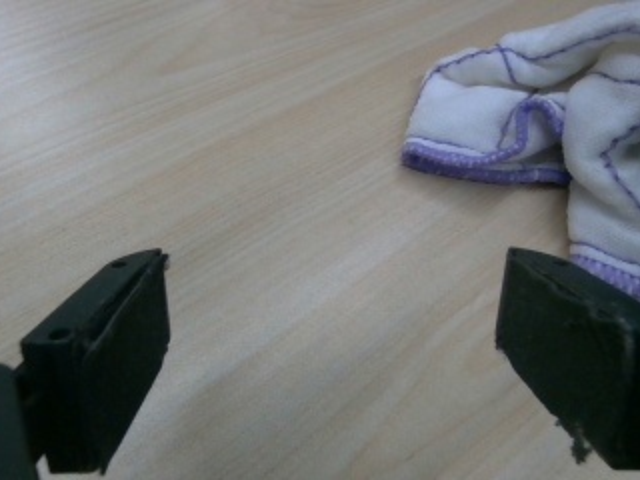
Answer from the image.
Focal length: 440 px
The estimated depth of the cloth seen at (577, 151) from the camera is 15.3 centimeters.
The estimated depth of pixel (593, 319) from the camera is 6.9 centimeters.
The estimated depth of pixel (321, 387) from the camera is 12.5 centimeters.
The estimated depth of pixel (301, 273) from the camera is 14.4 centimeters.
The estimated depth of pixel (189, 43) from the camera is 20.6 centimeters.
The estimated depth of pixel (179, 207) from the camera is 15.4 centimeters.
